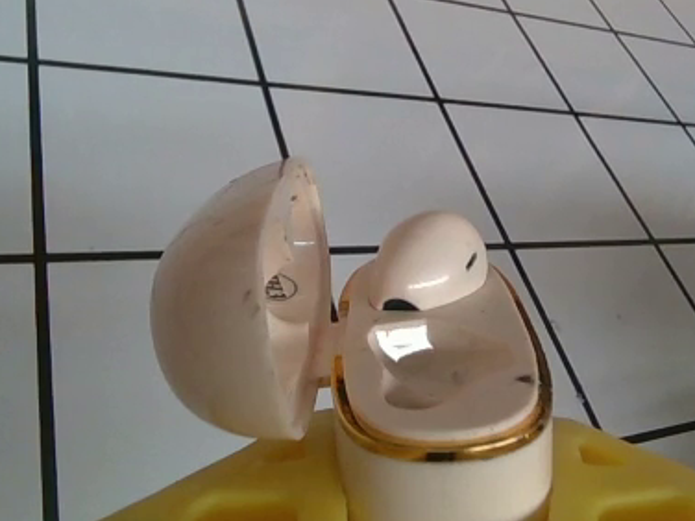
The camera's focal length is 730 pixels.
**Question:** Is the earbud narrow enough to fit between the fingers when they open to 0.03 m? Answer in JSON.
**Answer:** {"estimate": true}

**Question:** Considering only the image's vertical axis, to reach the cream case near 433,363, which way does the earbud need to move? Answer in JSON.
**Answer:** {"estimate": "down"}

